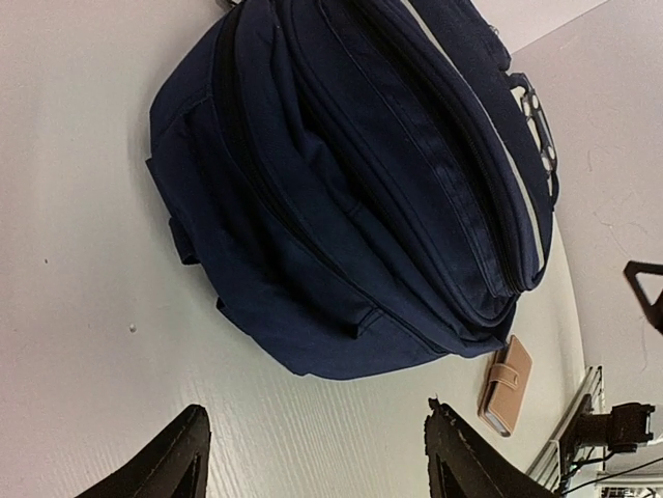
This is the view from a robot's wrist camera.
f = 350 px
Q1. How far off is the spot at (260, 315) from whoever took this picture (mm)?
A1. 170 mm.

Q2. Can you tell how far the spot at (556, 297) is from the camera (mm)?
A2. 540 mm.

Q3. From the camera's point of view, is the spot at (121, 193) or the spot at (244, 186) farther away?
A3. The spot at (121, 193).

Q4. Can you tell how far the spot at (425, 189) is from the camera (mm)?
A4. 155 mm.

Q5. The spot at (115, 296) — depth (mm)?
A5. 175 mm.

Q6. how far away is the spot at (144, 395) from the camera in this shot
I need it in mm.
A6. 169 mm.

